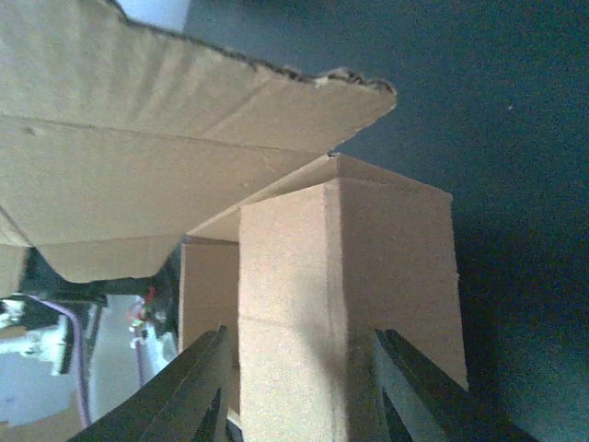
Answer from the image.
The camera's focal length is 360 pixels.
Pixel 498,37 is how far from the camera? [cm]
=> 14.0 centimetres
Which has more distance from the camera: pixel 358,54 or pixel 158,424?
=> pixel 358,54
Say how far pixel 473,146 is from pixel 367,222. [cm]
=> 7.5 centimetres
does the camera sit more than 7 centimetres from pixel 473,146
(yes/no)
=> yes
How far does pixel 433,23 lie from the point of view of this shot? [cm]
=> 16.7 centimetres
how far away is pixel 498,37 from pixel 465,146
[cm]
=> 4.4 centimetres
